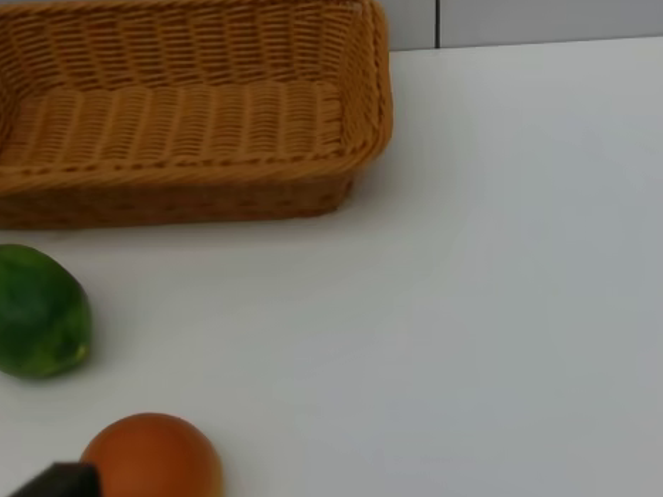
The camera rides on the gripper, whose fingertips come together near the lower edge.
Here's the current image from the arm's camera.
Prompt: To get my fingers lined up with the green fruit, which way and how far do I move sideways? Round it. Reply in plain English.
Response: Estimate: 18 cm to the left.

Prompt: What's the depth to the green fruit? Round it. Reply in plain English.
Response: Somewhere near 44 cm.

